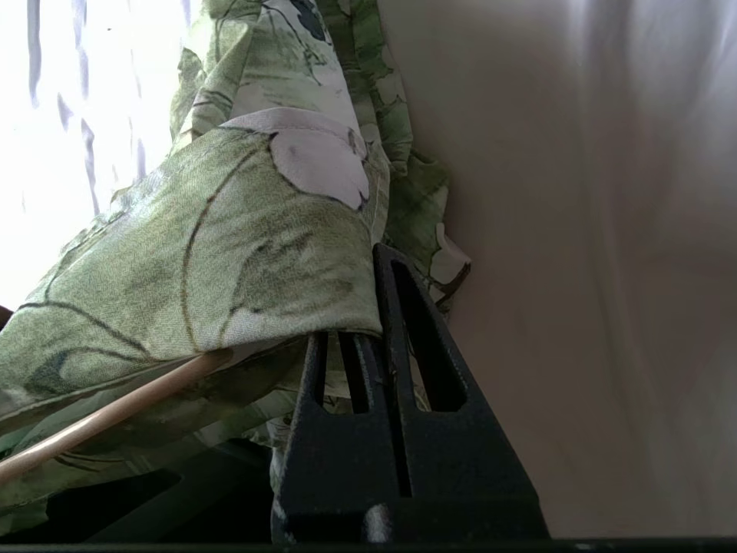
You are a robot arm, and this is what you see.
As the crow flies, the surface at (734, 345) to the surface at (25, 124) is fifty-eight centimetres.
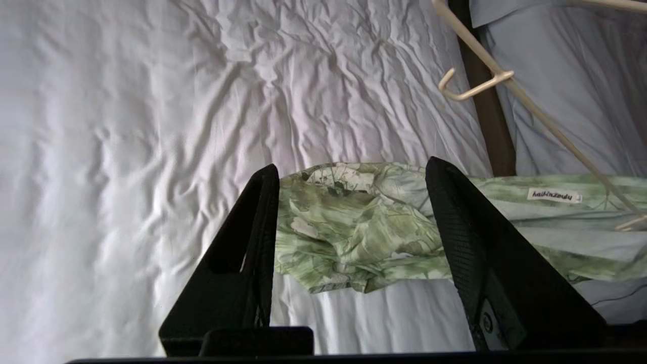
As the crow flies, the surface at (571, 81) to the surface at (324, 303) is one hundred twenty-nine centimetres.
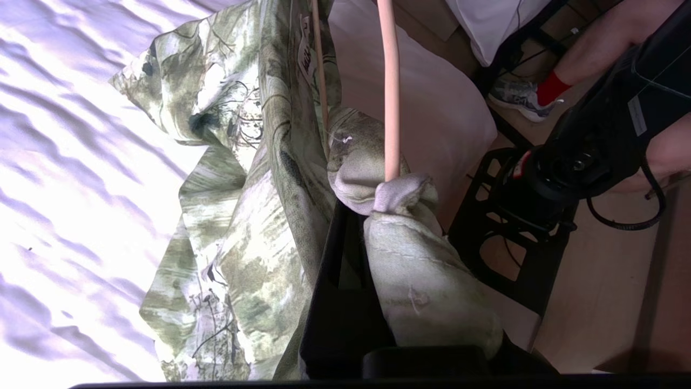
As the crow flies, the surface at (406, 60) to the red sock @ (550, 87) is one hundred two centimetres.
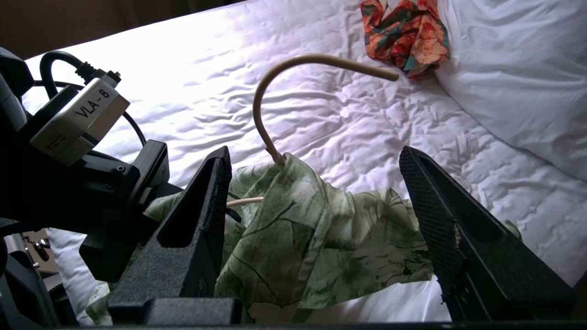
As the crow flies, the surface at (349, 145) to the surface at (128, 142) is fifty-two centimetres.
